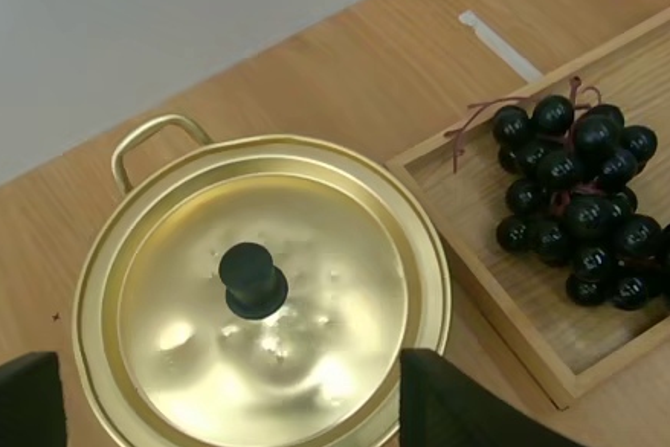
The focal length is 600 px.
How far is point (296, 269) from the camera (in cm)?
26.4
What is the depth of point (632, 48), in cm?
37.6
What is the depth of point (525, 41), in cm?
40.7
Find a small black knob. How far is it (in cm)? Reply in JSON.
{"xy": [254, 279], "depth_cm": 23.8}
